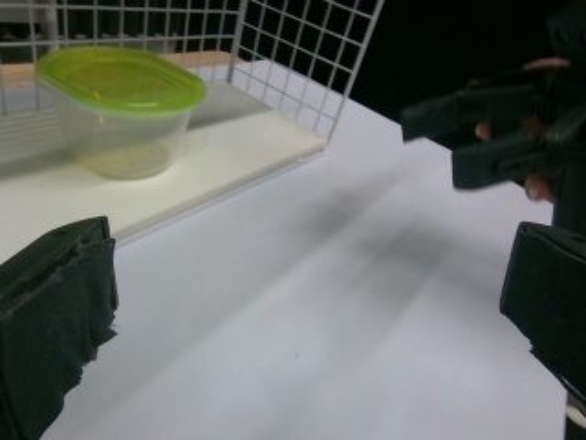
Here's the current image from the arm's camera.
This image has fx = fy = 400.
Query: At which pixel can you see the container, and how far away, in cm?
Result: (118, 109), 23.1 cm
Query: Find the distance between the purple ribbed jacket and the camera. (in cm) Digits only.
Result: Not visible.
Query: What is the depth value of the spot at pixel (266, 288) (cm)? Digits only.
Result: 25.8
